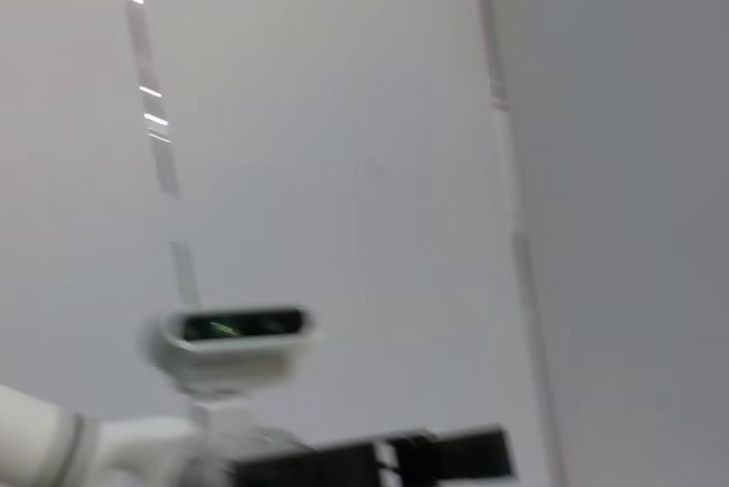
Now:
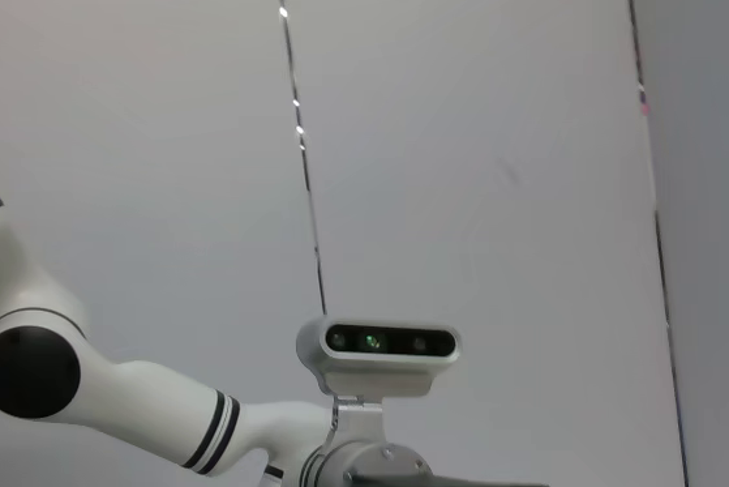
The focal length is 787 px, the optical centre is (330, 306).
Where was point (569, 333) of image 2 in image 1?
[439, 328]
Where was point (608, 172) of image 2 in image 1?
[472, 170]
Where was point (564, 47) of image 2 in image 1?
[426, 46]
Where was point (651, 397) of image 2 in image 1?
[517, 387]
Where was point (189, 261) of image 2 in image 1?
[45, 266]
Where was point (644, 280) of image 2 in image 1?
[508, 273]
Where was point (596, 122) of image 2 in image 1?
[459, 120]
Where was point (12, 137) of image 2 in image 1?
out of view
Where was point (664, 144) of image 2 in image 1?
[523, 142]
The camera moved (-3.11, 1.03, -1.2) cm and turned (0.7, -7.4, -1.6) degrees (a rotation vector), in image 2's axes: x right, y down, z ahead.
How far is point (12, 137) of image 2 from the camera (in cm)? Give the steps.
In image 1: out of view, so can't triangulate
Estimated depth ≈ 82.8 cm
